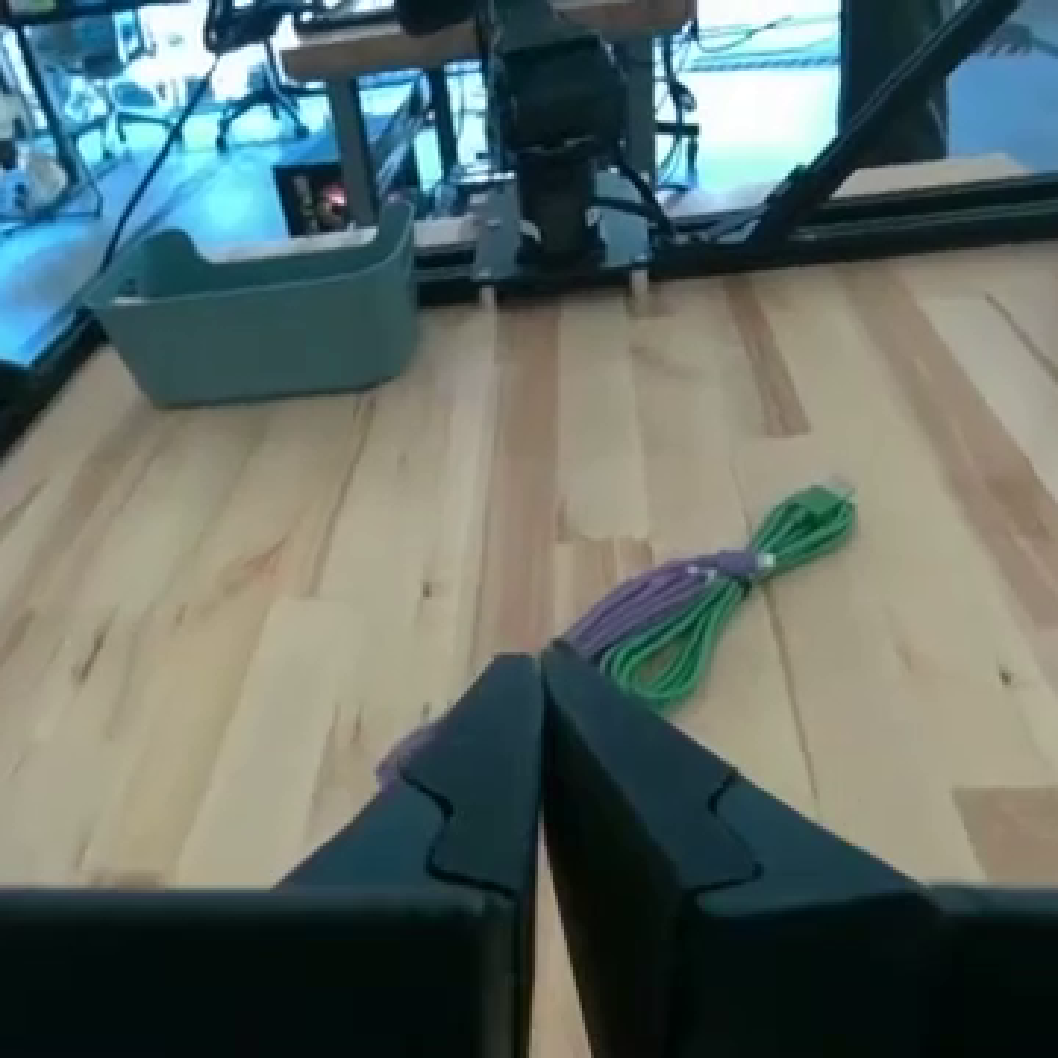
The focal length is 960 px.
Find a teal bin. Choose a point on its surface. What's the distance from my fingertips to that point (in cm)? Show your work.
Where the fingertips would meet: at (541, 705), depth ≈ 11.0 cm
Teal bin: at (292, 324), depth ≈ 60.0 cm
Forward = object depth - fingertip depth = 60.0 - 11.0 = 49.0 cm
Right of the fingertips ≈ -11.1 cm
Down from the fingertips ≈ -15.4 cm
Straight-line distance = √(forward² + right² + down²) = √(49.0² + (-11.1)² + (-15.4)²) = 52.5 cm
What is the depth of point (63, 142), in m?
4.342
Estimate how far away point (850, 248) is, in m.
0.661
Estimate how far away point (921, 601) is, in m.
0.391
